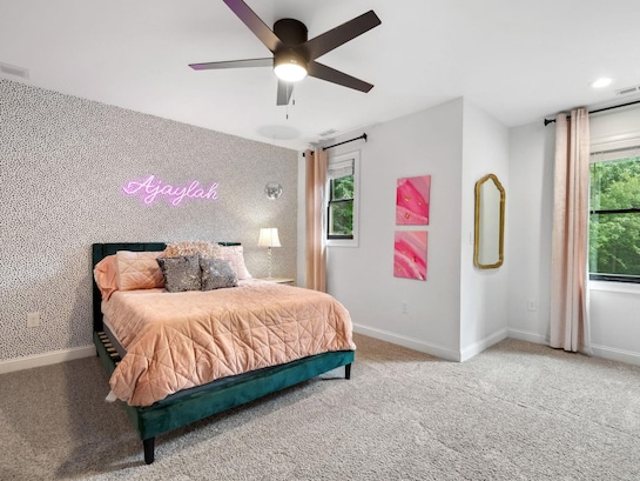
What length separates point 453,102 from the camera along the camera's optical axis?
3158 mm

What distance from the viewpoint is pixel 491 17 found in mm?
1970

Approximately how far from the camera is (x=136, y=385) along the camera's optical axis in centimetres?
179

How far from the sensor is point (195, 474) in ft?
5.57

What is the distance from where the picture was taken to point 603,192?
3.23 meters

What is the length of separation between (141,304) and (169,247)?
110 cm

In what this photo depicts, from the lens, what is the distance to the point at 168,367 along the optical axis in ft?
6.09

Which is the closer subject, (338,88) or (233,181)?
(338,88)

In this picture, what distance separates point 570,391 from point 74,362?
4.37 meters

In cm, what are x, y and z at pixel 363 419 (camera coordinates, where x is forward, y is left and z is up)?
(214, -29, -118)

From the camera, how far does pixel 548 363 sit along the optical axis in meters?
3.00

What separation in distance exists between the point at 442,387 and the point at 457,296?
36.5 inches

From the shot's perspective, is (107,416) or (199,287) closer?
(107,416)

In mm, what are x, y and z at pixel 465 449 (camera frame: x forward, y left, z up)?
(1805, -832, -1190)

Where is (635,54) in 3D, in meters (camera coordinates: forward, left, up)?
(2.27, -2.32, 1.36)

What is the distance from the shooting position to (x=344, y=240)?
4389 mm

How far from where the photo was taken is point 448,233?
323 centimetres

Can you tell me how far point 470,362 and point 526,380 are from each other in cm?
50

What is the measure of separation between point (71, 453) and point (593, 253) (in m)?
4.57

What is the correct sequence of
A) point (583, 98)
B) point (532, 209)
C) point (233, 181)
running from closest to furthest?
point (583, 98) < point (532, 209) < point (233, 181)

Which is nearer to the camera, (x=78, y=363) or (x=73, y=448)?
(x=73, y=448)

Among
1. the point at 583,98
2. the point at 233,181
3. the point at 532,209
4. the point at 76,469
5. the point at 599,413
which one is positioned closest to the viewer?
the point at 76,469

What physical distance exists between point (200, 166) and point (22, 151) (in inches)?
61.9
